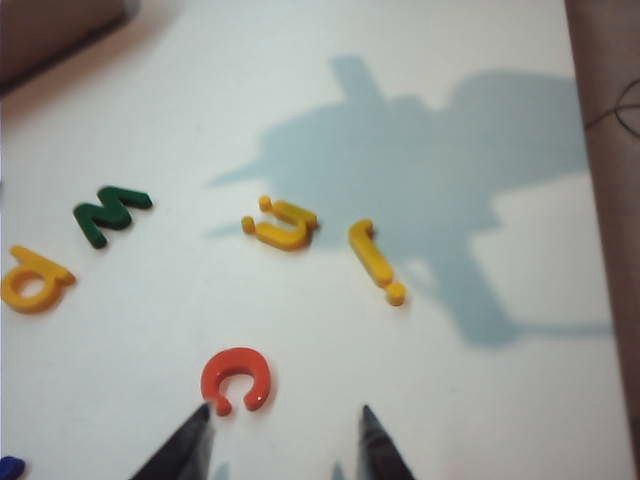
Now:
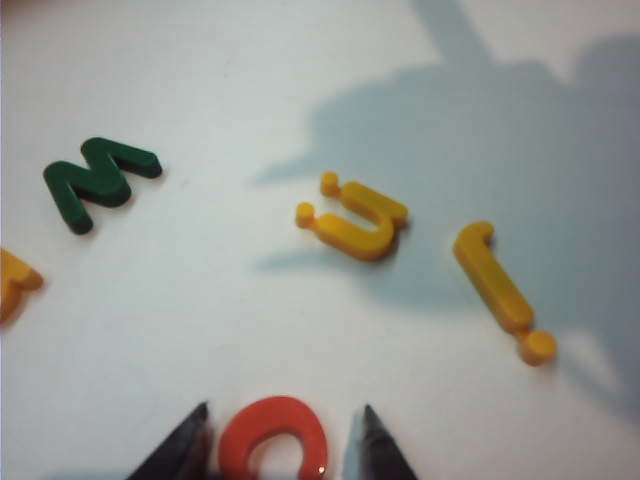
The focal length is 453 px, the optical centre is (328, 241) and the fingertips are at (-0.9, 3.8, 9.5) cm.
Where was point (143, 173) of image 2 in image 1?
[139, 206]
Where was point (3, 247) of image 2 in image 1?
[48, 258]
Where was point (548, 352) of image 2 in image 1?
[401, 295]
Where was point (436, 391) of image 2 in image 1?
[331, 328]
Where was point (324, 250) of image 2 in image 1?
[262, 247]
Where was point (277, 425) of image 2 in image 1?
[236, 365]
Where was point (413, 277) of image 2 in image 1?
[320, 259]
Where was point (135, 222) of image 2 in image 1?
[135, 239]
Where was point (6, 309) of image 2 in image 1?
[52, 297]
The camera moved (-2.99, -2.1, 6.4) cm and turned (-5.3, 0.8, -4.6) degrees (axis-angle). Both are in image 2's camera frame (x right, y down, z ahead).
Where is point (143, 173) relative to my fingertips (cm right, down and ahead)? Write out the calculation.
Match in image 1: (139, 206)
Lens distortion: small
Without the rotation = (139, 206) rotated by (5.3, -0.8, 4.6) degrees = (134, 147)
Shift in y = 147 - 173 = -26 px
Pixels from centre = 147 - 241 = -94 px
Depth = (focal length * move down - pixels from centre * move ahead) / shift = (453 * (-2.1) - (-94) * 6.4) / (-26) = (-951.3 - (-601.6)) / (-26) = -349.7 / (-26) = 13.4 cm
Right of the camera = (x - centre x) * depth / focal length = (143 - 328) * 13.4 / 453 = -5.5 cm
Down from the camera = (y - centre y) * depth / focal length = (173 - 241) * 13.4 / 453 = -2.0 cm
From the fingertips = (right, down, depth) - fingertips = (-5.5, -2.0, 13.4) - (-0.9, 3.8, 9.5) = (-4.6, -5.8, 3.9) cm
If I closed now, would that point be between the fingertips? no
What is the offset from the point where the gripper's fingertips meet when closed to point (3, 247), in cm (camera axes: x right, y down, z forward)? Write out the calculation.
Match in image 1: (48, 258)
Lens distortion: small
Without the rotation = (48, 258) rotated by (5.3, -0.8, 4.6) degrees = (40, 193)
Shift in y = 193 - 247 = -54 px
Pixels from centre = 193 - 241 = -48 px
Depth = (focal length * move down - pixels from centre * move ahead) / shift = (453 * (-2.1) - (-48) * 6.4) / (-54) = (-951.3 - (-307.2)) / (-54) = -644.1 / (-54) = 11.9 cm
Right of the camera = (x - centre x) * depth / focal length = (3 - 328) * 11.9 / 453 = -8.5 cm
Down from the camera = (y - centre y) * depth / focal length = (247 - 241) * 11.9 / 453 = 0.2 cm
From the fingertips = (right, down, depth) - fingertips = (-8.5, 0.2, 11.9) - (-0.9, 3.8, 9.5) = (-7.6, -3.6, 2.4) cm
If I closed now, would that point be between the fingertips? no
